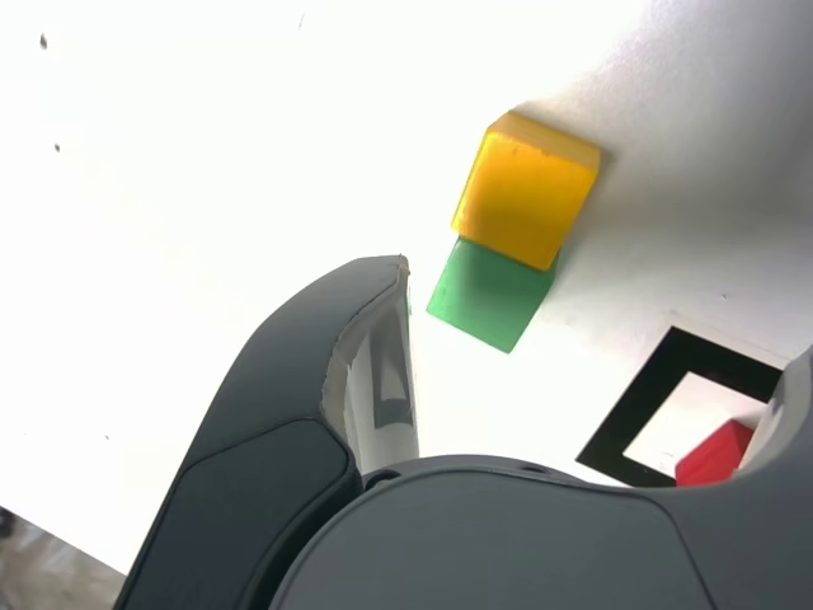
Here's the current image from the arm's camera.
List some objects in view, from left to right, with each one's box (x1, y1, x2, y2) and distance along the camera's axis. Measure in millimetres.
green cube: [427, 238, 556, 353]; 202 mm
yellow cube: [452, 112, 600, 271]; 173 mm
red cube: [676, 421, 753, 487]; 226 mm

